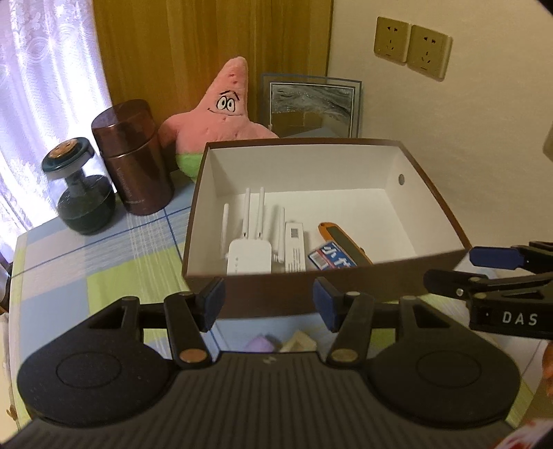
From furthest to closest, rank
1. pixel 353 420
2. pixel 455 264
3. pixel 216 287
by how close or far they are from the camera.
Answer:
pixel 455 264 > pixel 216 287 > pixel 353 420

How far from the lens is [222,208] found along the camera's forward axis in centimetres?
45.0

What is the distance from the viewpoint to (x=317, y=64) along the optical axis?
53.7cm

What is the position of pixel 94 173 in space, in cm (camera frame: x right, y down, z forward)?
(-32.5, -8.7, 39.4)

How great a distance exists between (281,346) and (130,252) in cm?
28.5

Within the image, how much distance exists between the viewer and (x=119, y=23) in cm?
27.9

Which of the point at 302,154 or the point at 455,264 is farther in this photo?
the point at 302,154

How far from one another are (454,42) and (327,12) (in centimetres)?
31.1

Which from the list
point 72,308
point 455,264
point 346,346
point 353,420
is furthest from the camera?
point 72,308

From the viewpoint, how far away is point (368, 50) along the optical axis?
17.15 inches

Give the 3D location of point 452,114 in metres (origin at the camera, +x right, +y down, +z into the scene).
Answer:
(0.321, -0.186, 0.341)

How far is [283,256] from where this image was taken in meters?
0.34

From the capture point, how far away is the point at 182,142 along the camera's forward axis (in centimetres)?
42.7

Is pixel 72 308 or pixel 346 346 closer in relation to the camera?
pixel 346 346

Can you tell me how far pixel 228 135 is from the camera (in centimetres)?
41.3

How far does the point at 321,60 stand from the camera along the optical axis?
21.04 inches

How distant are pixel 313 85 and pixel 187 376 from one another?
1.821ft

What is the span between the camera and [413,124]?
1.406 feet

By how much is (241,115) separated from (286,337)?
379 millimetres

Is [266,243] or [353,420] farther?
[266,243]

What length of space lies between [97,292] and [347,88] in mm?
614

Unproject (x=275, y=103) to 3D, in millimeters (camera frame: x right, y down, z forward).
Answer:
(12, -249, 507)

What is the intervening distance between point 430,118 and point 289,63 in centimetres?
32.6
